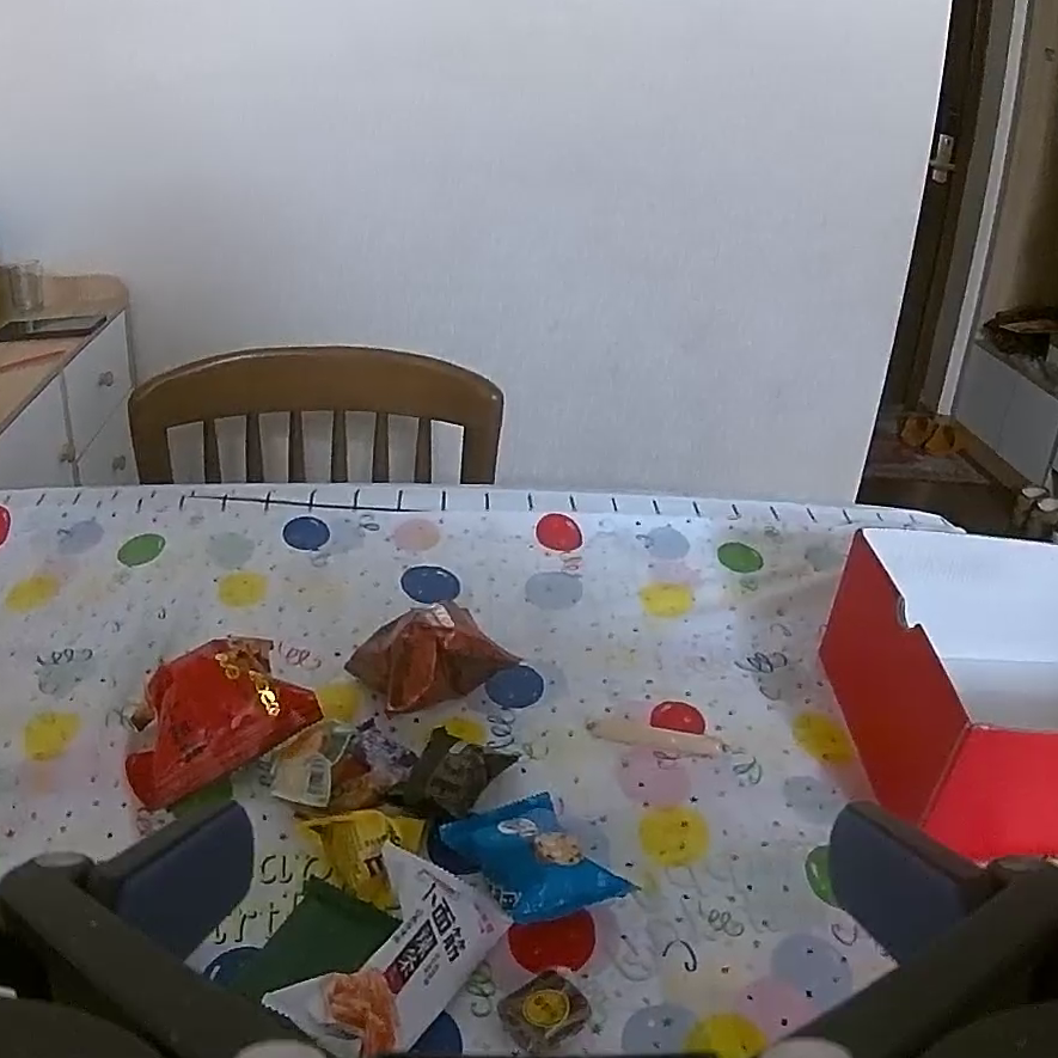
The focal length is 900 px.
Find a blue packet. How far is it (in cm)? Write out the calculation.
Pixel: (536, 868)
Edges: (495, 898), (568, 832)
Apparent size = sqrt((568 - 495)^2 + (898 - 832)^2) = 98 px
True size ≈ 4.9 cm
Distance = focal length * true size / apparent size = 900 * 4.9 / 98 = 45.0 cm
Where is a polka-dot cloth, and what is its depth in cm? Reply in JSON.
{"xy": [37, 609], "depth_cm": 59.6}
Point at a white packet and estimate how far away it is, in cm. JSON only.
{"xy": [370, 1013], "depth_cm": 32.4}
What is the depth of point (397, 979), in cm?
34.2
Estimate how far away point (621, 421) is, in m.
1.476
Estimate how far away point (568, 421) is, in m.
1.463
